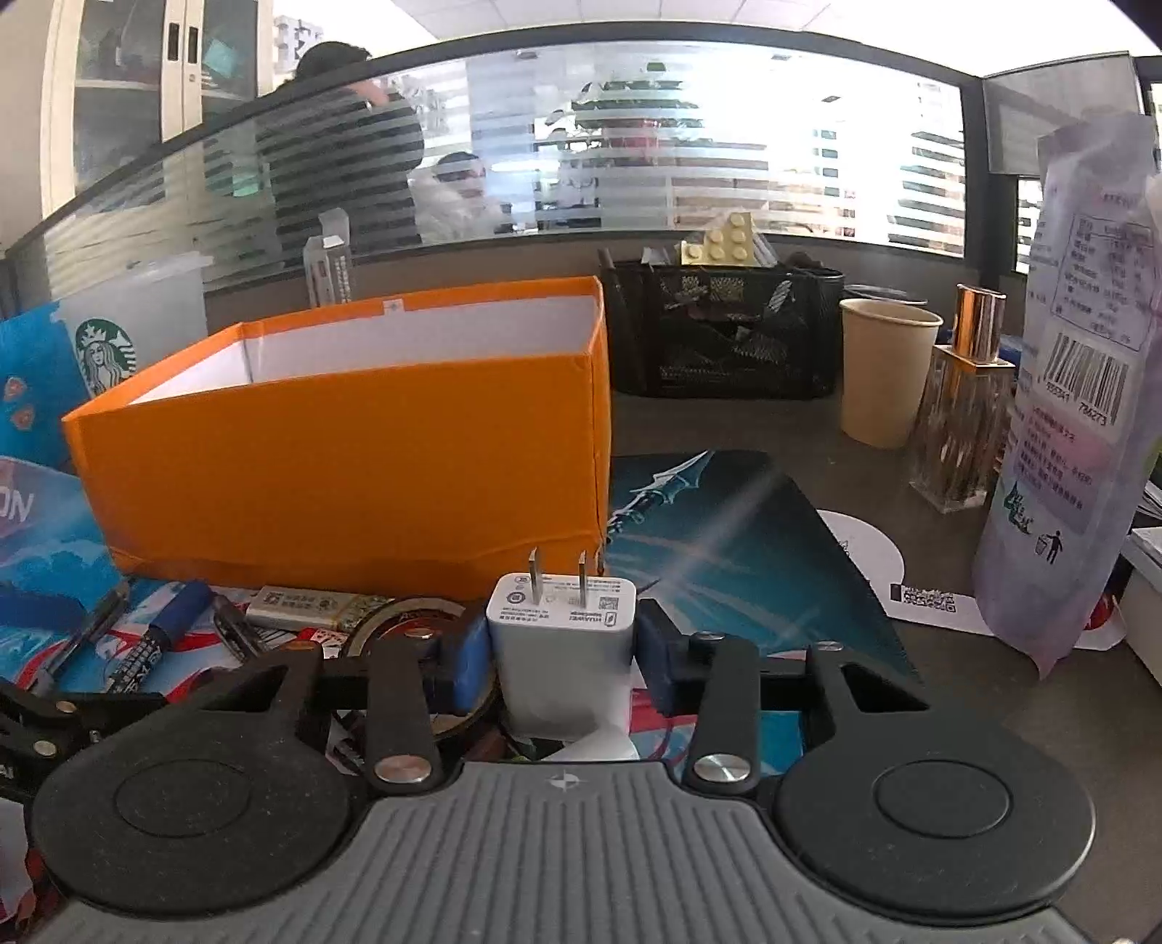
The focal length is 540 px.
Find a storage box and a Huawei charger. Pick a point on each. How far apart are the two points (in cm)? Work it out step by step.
Storage box: at (349, 465), depth ≈ 19.3 cm
Huawei charger: at (560, 653), depth ≈ 12.4 cm
Offset in the image plane ≈ 9.2 cm
Depth offset = 19.3 - 12.4 = 6.9 cm
Straight-line distance = √(offset in the image plane² + depth offset²) = √(9.2² + 6.9²) = 11.5 cm
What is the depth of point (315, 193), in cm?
48.1
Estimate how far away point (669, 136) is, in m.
0.424
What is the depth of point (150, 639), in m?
0.185
